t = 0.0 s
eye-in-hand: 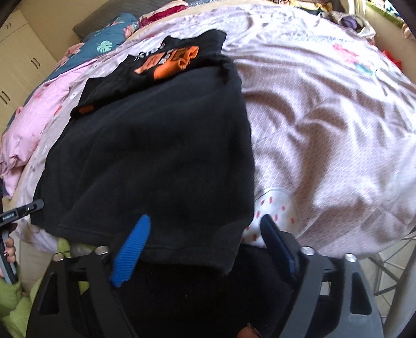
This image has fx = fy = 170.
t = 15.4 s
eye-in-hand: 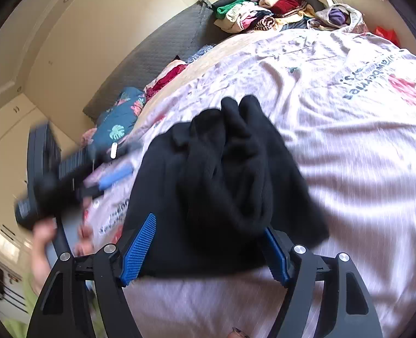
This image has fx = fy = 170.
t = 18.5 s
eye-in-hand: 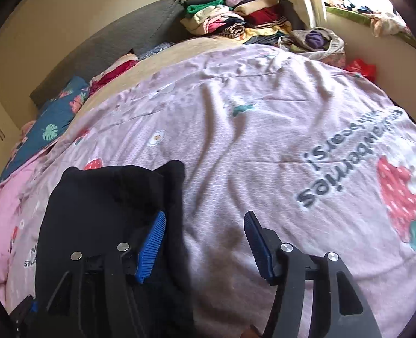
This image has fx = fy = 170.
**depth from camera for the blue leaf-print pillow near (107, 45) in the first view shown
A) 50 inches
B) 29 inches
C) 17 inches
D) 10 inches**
B)

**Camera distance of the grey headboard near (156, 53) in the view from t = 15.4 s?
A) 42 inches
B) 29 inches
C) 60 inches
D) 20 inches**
C)

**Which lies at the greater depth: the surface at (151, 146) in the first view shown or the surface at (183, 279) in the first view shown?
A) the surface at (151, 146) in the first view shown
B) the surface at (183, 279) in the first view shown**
A)

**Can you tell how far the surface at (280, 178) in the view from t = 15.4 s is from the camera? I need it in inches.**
5 inches

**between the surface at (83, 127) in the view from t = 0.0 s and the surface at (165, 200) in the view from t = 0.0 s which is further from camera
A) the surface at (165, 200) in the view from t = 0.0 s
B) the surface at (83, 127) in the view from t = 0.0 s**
B)

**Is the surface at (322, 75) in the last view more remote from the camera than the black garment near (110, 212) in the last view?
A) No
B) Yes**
B)

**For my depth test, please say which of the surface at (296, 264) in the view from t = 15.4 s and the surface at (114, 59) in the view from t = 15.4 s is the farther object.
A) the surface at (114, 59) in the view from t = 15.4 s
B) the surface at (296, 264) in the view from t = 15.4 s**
A)

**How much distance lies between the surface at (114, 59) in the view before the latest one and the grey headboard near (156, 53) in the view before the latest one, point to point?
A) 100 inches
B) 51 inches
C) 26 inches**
C)

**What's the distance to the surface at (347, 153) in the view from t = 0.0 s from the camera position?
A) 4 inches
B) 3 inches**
A)

